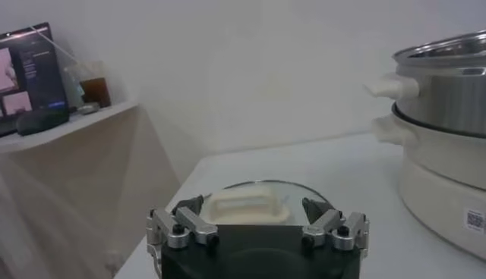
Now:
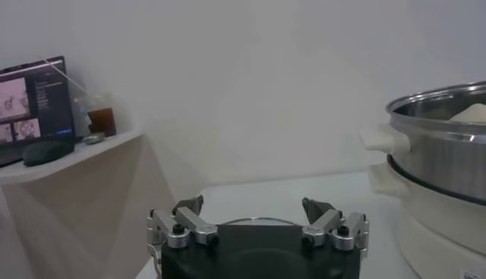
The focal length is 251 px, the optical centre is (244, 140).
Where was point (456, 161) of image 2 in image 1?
[467, 98]
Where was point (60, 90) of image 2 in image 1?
[48, 59]
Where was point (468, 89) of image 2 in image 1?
[478, 37]
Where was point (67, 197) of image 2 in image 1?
[65, 172]
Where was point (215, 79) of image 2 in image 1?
[211, 44]
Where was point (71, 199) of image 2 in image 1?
[70, 173]
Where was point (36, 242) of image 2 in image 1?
[38, 218]
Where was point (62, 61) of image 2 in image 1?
[48, 28]
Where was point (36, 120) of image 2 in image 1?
[25, 93]
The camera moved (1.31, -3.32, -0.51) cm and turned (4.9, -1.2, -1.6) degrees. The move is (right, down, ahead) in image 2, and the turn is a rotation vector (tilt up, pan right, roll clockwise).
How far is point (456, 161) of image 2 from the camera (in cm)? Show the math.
Match in image 1: (467, 98)
Lens distortion: small
Without the rotation = (467, 98) rotated by (-4.9, 1.2, 1.6) degrees = (475, 126)
Shift in y = 126 - 161 = -35 px
Pixels from centre = 126 - 140 = -14 px
Depth = (focal length * move down - pixels from centre * move ahead) / shift = (251 * (-3.32) - (-14) * (-0.51)) / (-35) = (-833.32 - 7.14) / (-35) = -840.46 / (-35) = 24.0 cm
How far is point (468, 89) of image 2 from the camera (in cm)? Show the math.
Match in image 1: (478, 37)
Lens distortion: small
Without the rotation = (478, 37) rotated by (-4.9, 1.2, 1.6) degrees = (483, 66)
Shift in y = 66 - 89 = -23 px
Pixels from centre = 66 - 140 = -74 px
Depth = (focal length * move down - pixels from centre * move ahead) / shift = (251 * (-3.32) - (-74) * (-0.51)) / (-23) = (-833.32 - 37.74) / (-23) = -871.06 / (-23) = 37.9 cm
